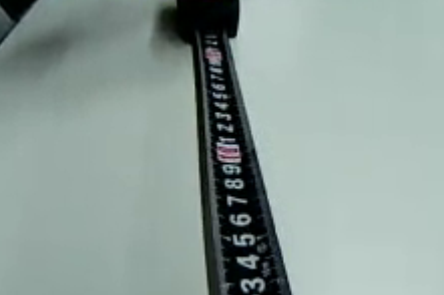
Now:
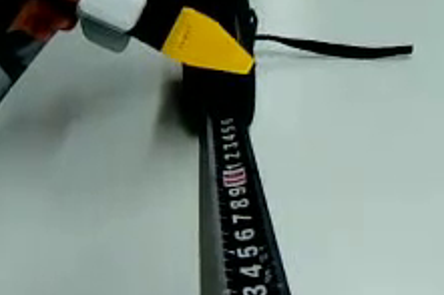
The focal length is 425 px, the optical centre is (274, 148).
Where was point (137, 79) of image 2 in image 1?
[129, 10]
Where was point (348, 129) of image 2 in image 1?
[318, 33]
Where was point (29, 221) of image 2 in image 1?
[39, 115]
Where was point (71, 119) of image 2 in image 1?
[73, 43]
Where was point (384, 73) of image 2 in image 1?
out of view
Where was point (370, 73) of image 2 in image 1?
out of view
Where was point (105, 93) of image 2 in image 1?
[102, 22]
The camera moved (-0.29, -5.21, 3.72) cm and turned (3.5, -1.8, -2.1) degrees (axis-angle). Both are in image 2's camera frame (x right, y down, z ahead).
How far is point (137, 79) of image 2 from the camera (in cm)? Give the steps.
In image 1: (129, 10)
Lens distortion: too large to triangulate
Depth by eye ≈ 33.7 cm
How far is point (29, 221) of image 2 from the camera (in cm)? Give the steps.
In image 1: (39, 115)
Lens distortion: too large to triangulate
Depth by eye ≈ 20.6 cm
